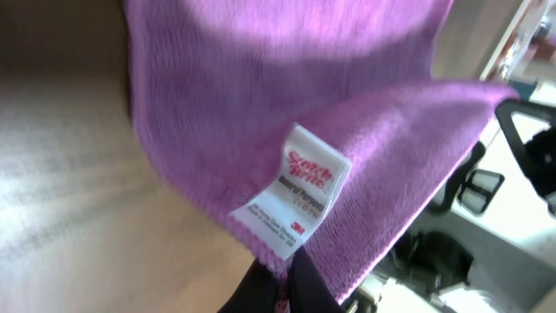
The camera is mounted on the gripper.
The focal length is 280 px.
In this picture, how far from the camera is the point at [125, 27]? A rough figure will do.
9 centimeters.
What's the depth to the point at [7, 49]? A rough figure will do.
7 centimeters.
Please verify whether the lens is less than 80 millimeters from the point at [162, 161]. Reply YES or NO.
NO.
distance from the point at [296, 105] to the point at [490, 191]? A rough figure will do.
188 centimeters.
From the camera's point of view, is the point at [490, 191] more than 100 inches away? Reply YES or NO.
NO.
